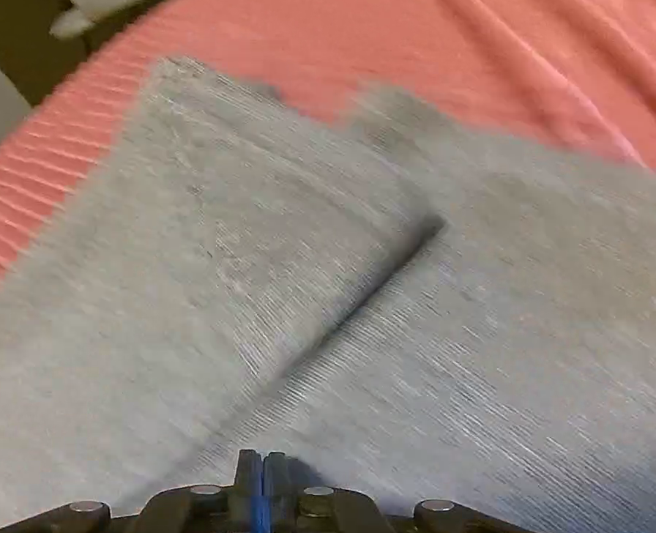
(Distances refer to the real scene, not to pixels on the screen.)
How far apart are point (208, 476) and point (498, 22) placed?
24.8cm

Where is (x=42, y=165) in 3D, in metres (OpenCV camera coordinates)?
(-0.202, -0.079, 0.351)

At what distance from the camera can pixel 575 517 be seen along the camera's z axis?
0.379 feet

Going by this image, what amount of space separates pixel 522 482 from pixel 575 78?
170 millimetres

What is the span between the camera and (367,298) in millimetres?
177

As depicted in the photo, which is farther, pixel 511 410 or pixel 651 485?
pixel 511 410

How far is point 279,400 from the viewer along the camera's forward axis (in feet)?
0.539

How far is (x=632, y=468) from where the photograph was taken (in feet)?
0.385

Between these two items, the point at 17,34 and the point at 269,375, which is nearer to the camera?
the point at 269,375

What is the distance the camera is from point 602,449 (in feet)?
0.406

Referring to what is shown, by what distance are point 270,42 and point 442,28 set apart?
0.369ft

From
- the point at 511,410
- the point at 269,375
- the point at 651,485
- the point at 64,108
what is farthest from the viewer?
the point at 64,108

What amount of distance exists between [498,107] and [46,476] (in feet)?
0.768

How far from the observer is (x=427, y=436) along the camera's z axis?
0.471 ft

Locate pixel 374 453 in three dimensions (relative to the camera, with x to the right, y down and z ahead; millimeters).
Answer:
(14, 51, 145)

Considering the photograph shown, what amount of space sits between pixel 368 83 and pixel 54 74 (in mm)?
1280

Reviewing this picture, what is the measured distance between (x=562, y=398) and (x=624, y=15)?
0.212 metres

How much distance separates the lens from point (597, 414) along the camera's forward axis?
13.1 cm

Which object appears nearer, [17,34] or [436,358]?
[436,358]

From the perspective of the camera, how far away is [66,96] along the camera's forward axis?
1.354 feet

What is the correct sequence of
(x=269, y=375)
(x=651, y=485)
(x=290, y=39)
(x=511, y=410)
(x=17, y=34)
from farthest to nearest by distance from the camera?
(x=17, y=34) > (x=290, y=39) > (x=269, y=375) > (x=511, y=410) > (x=651, y=485)

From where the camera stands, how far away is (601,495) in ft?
0.382

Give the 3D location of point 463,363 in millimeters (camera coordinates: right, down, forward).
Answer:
(40, 27, 154)
